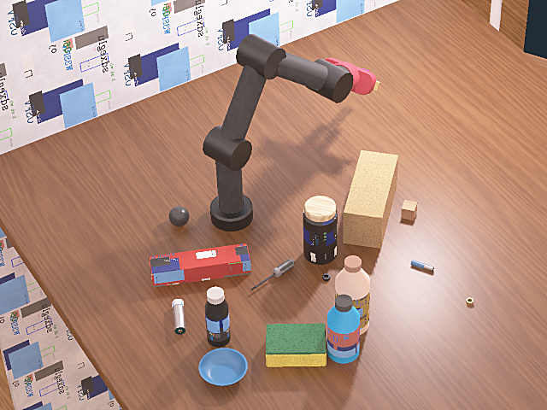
Question: Check whether the distance from the camera to the sponge at (x=296, y=344) is below 610 cm. (yes/no)
Answer: yes

Question: In the actual world, the point at (x=495, y=147) is how far from the bottle at (x=217, y=318), in centimeters?
Answer: 76 cm

Question: Give the depth of the bottle at (x=217, y=318) relative to the camera. [centimeters]
Answer: 256 cm

Question: Report the depth value at the bowl at (x=223, y=366). [centimeters]
Answer: 258 cm

